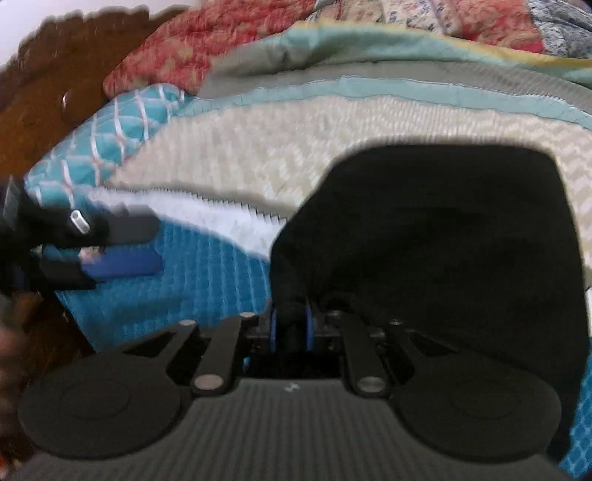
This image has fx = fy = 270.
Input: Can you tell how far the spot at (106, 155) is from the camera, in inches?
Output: 22.2 inches
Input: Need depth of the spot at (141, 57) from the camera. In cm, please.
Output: 75.5 centimetres
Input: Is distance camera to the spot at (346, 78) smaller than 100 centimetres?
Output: Yep
